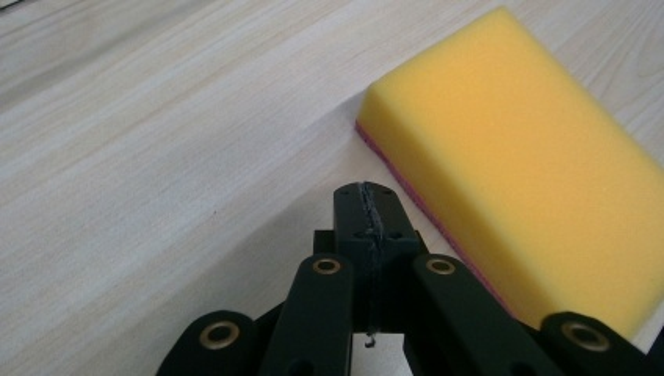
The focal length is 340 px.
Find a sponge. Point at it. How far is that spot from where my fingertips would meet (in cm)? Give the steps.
Where the fingertips would meet: at (361, 210), depth ≈ 11.4 cm
Sponge: at (533, 182), depth ≈ 11.6 cm
Ahead = object depth - fingertip depth = 11.6 - 11.4 = 0.2 cm
Right of the fingertips ≈ 5.9 cm
Down from the fingertips ≈ -0.9 cm
Total distance = √(ahead² + right² + down²) = √(0.2² + 5.9² + (-0.9)²) = 6.0 cm
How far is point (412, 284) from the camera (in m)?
0.072
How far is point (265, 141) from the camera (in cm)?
13.4
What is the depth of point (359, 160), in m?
0.138
